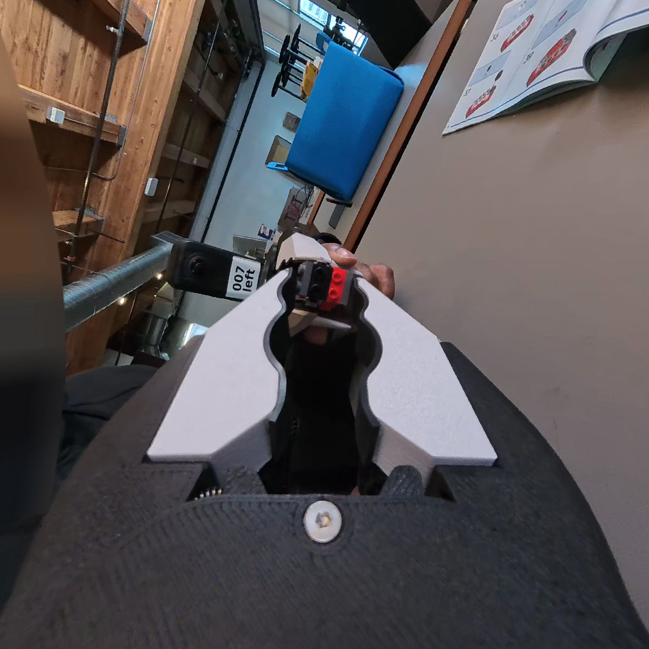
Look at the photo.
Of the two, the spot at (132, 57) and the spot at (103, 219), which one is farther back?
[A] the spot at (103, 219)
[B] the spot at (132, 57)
A
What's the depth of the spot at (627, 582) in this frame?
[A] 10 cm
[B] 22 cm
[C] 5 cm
A
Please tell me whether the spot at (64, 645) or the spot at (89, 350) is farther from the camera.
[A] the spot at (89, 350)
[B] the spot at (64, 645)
A
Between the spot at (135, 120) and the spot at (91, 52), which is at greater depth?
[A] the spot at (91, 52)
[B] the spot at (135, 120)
B
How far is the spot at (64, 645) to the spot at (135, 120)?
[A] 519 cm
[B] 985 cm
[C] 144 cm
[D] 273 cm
A
